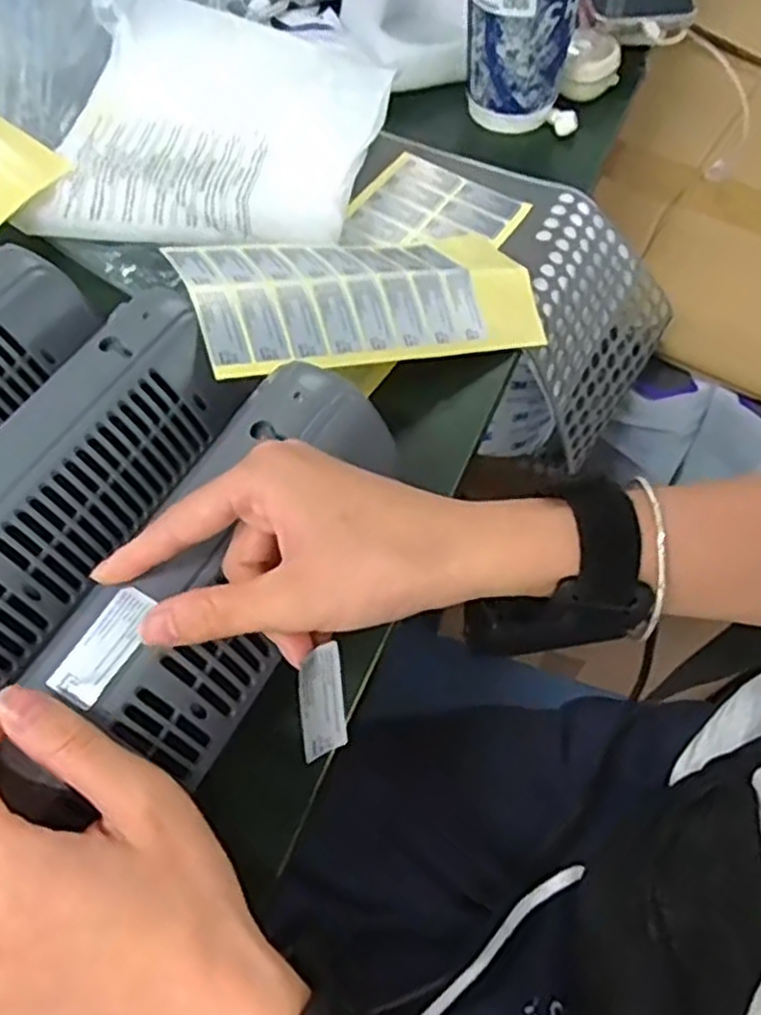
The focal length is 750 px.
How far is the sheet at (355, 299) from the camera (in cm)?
42.2
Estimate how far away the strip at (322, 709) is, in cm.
28.3
